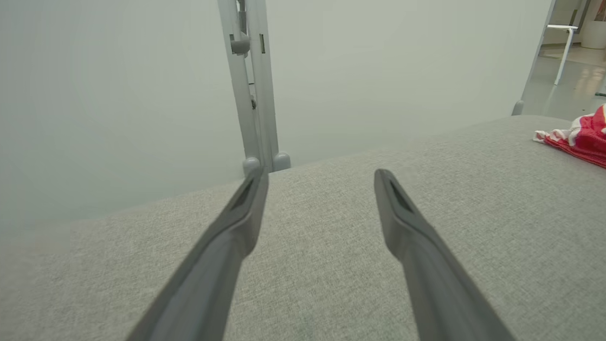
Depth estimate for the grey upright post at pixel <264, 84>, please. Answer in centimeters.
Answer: The estimated depth of the grey upright post at pixel <264, 84> from the camera is 54.4 cm.
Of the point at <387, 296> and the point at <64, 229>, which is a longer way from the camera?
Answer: Of the two, the point at <387, 296> and the point at <64, 229>, the farther is the point at <64, 229>.
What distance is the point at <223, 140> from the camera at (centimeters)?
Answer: From the viewpoint of this photo, the point at <223, 140> is 57.4 cm away.
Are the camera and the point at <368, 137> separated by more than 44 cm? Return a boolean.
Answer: true
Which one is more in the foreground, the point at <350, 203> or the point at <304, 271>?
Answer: Looking at the point at <350, 203> and the point at <304, 271>, what sits nearer the lens is the point at <304, 271>.
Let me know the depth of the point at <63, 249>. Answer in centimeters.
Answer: From where the picture was taken, the point at <63, 249> is about 22.2 cm away.
